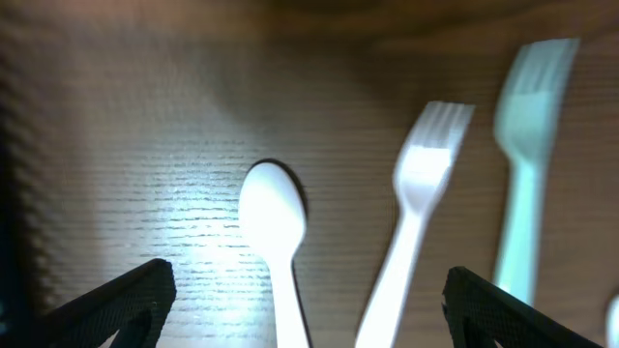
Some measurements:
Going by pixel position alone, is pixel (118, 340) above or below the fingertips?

Pixel (118, 340) appears below the fingertips in the image.

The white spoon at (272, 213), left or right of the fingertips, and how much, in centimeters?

Taken left-right from the claw, the white spoon at (272, 213) is located 1.8 cm left.

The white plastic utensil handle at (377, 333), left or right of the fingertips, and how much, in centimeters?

Taken left-right from the claw, the white plastic utensil handle at (377, 333) is located 4.3 cm right.

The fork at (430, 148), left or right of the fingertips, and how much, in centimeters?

Taken left-right from the claw, the fork at (430, 148) is located 6.2 cm right.

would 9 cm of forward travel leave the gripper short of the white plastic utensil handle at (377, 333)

no

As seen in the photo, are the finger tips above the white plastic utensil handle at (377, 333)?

Yes.

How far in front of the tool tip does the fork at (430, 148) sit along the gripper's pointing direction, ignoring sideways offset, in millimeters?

Measured along the approach axis, the fingertips are short of the fork at (430, 148) by 78 mm.

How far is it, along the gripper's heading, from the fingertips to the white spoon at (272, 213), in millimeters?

Looking down the gripper's axis, the fingertips are behind the white spoon at (272, 213) by 66 mm.

